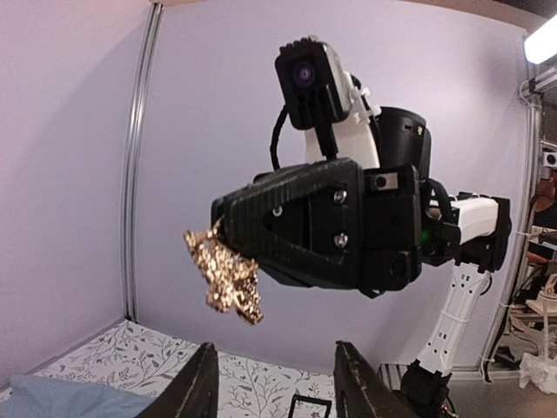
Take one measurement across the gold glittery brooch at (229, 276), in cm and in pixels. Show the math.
True size ≈ 3.1 cm
Opposite edges: (212, 227), (244, 319)
Apparent size = √((244 - 212)² + (319 - 227)²) = 97 px
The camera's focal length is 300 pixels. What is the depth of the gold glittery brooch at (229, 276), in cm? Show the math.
Depth = focal length × true size / apparent size = 300 × 3.1 / 97 = 9.6 cm
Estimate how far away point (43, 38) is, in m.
0.40
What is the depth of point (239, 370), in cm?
60.6
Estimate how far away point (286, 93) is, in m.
0.17
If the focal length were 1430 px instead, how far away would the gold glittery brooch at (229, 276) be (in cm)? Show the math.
Depth = focal length × true size / apparent size = 1430 × 3.1 / 97 = 45.7 cm
